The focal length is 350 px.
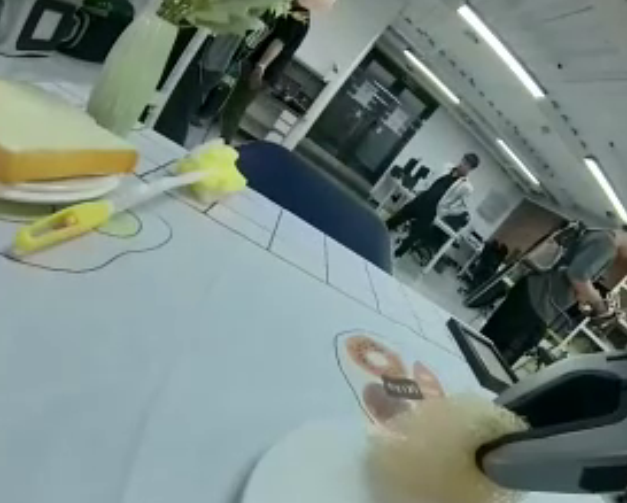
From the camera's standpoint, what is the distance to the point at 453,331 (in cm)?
49.2

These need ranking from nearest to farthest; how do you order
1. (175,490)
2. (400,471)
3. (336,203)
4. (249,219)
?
(175,490)
(400,471)
(249,219)
(336,203)

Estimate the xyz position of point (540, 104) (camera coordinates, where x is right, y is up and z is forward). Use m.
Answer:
(2.515, 1.945, 3.590)

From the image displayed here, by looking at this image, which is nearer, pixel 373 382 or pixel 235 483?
pixel 235 483

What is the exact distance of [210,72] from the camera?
1.808m

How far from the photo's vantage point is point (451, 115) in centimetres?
433.2

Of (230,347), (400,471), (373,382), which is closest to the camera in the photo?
(400,471)

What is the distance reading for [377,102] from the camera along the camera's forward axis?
4464 millimetres

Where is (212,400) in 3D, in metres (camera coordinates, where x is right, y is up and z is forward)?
(-0.053, -0.070, 0.168)

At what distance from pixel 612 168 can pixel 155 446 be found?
5.146m

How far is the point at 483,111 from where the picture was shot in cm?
424.0

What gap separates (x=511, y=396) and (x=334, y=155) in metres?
4.694

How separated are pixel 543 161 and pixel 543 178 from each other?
0.768ft

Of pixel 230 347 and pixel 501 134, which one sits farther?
pixel 501 134

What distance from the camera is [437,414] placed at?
0.155 m

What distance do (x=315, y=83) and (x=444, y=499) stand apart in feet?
16.227

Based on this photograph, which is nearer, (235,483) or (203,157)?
(235,483)

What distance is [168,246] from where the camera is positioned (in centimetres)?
27.1

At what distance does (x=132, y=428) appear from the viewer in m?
0.134

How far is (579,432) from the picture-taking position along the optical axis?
0.113 m

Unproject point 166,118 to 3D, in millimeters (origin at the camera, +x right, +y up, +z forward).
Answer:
(-736, 659, 1810)

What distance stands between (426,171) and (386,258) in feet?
13.853

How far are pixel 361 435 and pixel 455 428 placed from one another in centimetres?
5.8
